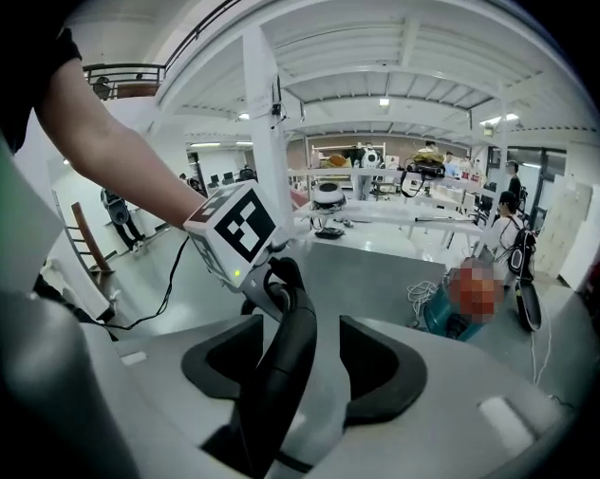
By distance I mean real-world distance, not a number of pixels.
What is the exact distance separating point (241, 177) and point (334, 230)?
2176 millimetres

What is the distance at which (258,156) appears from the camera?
123.9 centimetres

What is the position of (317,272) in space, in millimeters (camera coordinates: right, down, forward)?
(140, 266, 1121)

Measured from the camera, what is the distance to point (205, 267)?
1274 millimetres

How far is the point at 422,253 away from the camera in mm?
1356

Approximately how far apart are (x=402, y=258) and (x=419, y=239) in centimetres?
89.9

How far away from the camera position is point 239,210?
0.383ft

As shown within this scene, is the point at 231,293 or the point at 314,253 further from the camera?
the point at 314,253

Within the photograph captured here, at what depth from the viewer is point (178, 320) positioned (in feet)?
2.470

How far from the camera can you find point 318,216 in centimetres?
137.8

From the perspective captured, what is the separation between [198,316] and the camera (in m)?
0.794

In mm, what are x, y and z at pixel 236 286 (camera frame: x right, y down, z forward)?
(-59, 44, 123)

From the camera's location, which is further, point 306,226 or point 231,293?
point 306,226

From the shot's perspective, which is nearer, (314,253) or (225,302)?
(225,302)

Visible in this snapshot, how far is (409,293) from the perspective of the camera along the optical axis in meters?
0.822

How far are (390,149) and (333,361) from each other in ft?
22.776

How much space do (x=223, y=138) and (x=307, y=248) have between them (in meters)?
5.998
